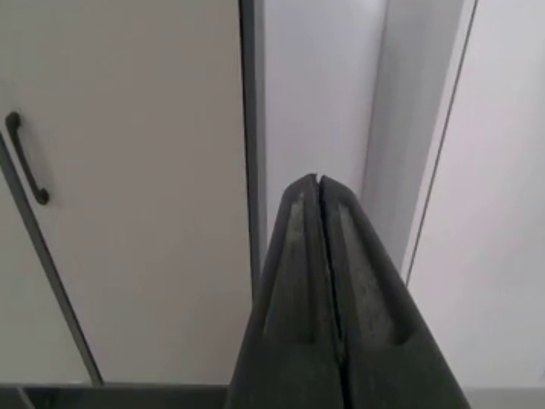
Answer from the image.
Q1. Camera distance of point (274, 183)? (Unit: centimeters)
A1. About 87.8 centimeters

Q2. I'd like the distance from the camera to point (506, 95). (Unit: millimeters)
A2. About 446 millimeters

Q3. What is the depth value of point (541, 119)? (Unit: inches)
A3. About 18.2 inches

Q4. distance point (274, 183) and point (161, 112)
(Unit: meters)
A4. About 0.429 meters

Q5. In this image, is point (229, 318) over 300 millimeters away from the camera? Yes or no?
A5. Yes

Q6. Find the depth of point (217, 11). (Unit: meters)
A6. About 0.402 meters

